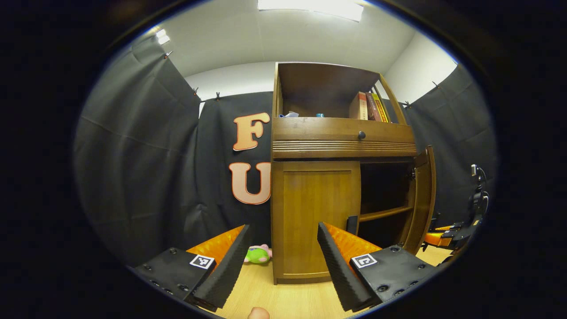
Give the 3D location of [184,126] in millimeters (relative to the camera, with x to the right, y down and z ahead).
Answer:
(-690, -279, 784)

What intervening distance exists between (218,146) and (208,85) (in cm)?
141.0

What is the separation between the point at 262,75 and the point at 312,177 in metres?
1.870

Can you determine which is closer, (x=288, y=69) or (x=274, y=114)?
(x=274, y=114)

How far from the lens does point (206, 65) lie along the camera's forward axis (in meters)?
1.710

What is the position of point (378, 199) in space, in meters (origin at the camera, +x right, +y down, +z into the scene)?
(0.539, 0.242, 0.644)

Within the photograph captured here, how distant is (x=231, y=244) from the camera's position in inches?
3.89

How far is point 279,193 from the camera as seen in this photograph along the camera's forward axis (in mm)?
413

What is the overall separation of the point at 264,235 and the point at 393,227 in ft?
2.761

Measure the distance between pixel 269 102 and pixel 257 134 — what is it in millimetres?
361

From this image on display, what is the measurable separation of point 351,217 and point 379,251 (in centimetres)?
37.0

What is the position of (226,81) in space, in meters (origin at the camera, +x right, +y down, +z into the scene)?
(-0.799, -1.276, 1.592)

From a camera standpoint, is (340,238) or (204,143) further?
(204,143)

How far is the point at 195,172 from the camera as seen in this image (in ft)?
2.860

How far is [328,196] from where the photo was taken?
1.335 ft

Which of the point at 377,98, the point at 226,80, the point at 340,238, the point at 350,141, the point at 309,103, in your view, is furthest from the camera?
the point at 226,80

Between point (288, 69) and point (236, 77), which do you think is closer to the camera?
point (288, 69)

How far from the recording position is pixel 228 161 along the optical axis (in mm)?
977

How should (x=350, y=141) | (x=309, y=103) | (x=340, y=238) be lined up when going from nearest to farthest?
1. (x=340, y=238)
2. (x=350, y=141)
3. (x=309, y=103)

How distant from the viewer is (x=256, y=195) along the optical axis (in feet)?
3.055

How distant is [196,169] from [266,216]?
2.064 feet

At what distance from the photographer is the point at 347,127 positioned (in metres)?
0.426

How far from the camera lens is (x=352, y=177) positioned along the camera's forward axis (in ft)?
1.348
